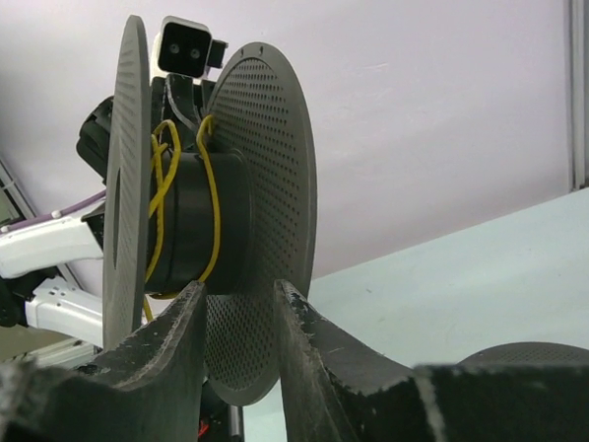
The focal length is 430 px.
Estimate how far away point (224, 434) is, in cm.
57.6
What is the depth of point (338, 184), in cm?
81.9
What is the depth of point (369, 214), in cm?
84.9
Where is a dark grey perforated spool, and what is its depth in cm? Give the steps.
Location: (257, 104)
Opposite edges: (260, 398), (263, 45)
Size in pixels = √((263 - 260)² + (398 - 45)²) = 353 px
Actual size ≈ 16.4 cm
Depth = focal length × actual size / size in pixels = 430 × 16.4 / 353 = 20.0 cm
